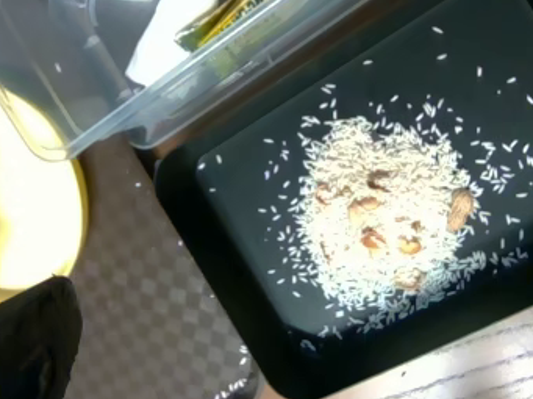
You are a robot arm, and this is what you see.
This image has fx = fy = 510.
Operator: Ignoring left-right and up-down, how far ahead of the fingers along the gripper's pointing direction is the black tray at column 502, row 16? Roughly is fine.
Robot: Close to 24 centimetres.
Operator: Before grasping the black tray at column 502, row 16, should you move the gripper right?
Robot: Yes.
